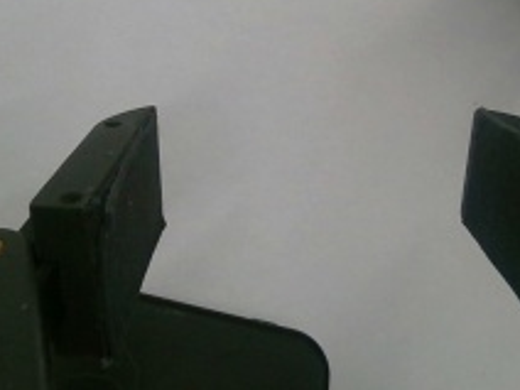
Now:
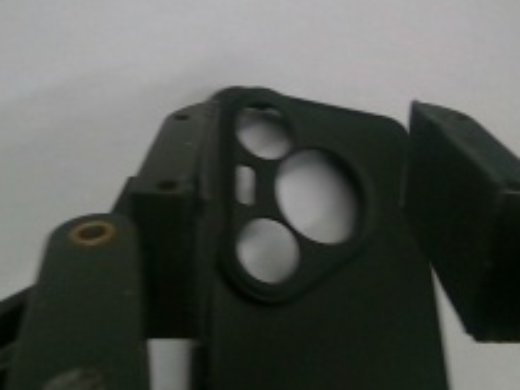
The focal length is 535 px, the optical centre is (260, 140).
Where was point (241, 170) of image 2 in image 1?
moved
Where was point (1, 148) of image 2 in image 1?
out of view
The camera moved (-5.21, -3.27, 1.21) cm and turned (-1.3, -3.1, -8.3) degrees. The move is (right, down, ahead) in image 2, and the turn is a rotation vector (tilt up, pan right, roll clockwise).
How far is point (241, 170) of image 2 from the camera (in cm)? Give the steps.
Match in image 1: it moved, so can't triangulate
Depth ≈ 15.5 cm
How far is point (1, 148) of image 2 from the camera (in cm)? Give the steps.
Match in image 1: out of view, so can't triangulate
Depth ≈ 13.9 cm
